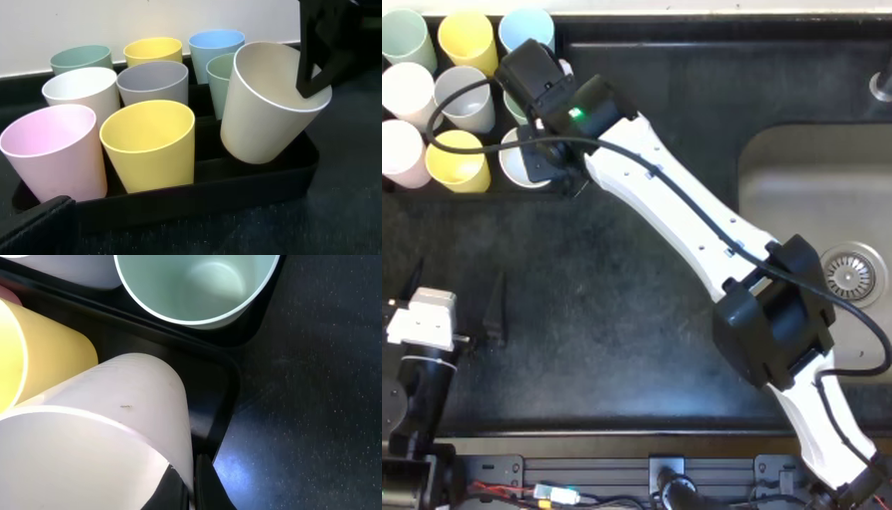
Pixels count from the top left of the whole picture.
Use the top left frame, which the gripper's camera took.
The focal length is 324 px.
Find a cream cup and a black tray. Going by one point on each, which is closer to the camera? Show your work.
Cream cup: at (263, 107), depth: about 21.1 cm
Black tray: at (231, 187), depth: about 26.6 cm
Compare the depths: 21.1 < 26.6
Closer to the camera: cream cup
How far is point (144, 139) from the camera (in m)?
0.288
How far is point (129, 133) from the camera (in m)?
0.275
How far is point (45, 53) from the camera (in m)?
0.460
